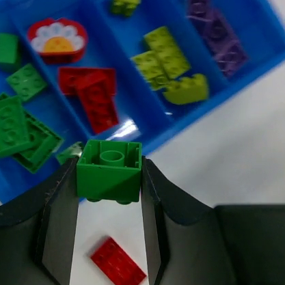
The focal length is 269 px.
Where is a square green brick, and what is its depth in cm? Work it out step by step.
Location: (109, 164)
Opposite edges: (107, 198), (110, 140)
Size in the image = sqrt((110 - 107)**2 + (198 - 140)**2) = 58 px
Real size ~ 3.2 cm
Distance = focal length * real size / size in the image = 269 * 3.2 / 58 = 14.8 cm
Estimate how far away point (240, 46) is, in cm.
33.6
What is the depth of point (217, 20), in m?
0.34
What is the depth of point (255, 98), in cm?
37.8
